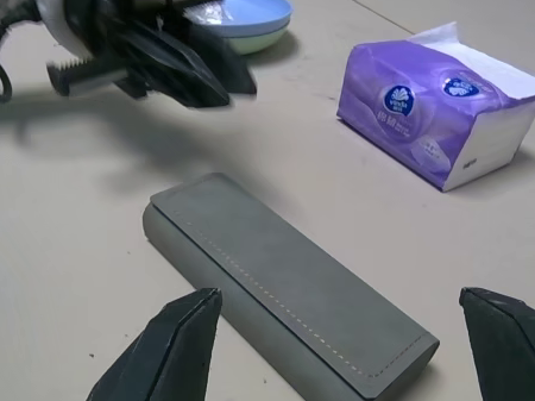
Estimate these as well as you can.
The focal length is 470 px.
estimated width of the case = 5.6 centimeters
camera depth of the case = 20.3 centimeters
